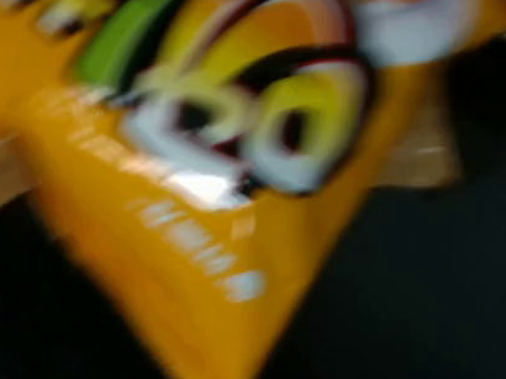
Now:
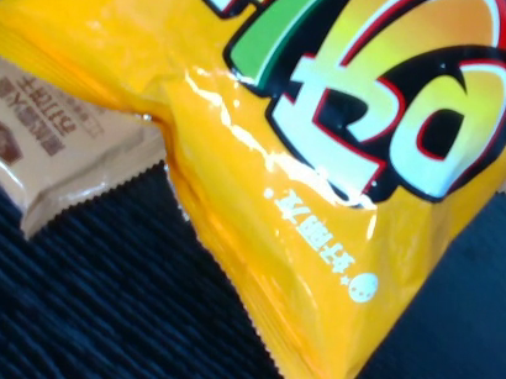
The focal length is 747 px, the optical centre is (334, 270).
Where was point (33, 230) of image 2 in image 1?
out of view
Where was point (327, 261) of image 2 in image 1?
[207, 262]
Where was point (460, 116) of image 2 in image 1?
[316, 113]
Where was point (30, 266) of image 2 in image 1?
out of view
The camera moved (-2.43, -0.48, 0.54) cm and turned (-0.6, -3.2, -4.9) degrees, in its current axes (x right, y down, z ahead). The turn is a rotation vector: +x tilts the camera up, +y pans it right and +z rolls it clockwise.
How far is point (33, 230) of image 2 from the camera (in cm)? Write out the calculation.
In image 1: out of view, so can't triangulate
Estimated depth ≈ 26.2 cm
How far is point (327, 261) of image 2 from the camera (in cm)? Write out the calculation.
In image 1: (207, 262)
Lens distortion: small
Without the rotation = (207, 262) rotated by (0.6, 3.2, 4.9) degrees = (251, 245)
Shift in x = 251 − 327 = -76 px
Pixels from centre = 251 − 334 = -83 px
Depth = (focal length × move right − pixels from centre × move ahead) / shift = (747 × (-2.43) − (-83) × 0.54) / (-76) = (-1815.21 − (-44.82)) / (-76) = -1770.39 / (-76) = 23.3 cm
